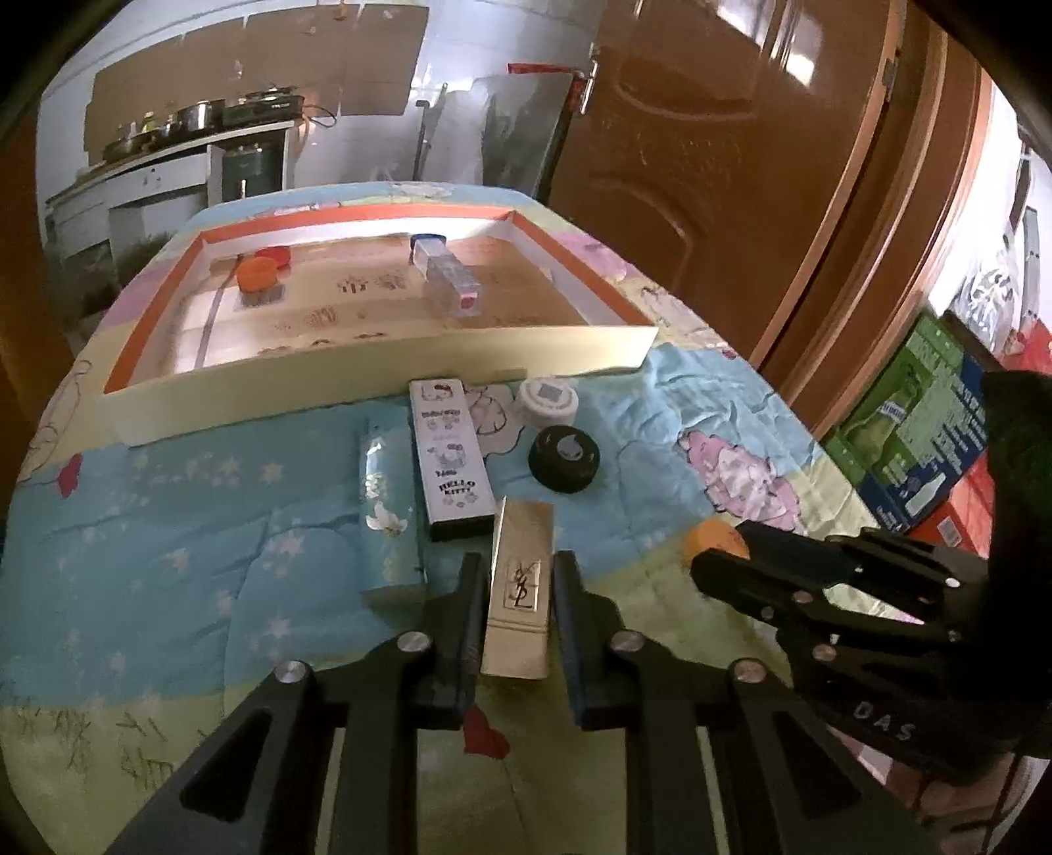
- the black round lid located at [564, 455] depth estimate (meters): 0.17
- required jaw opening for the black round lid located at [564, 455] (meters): 0.03
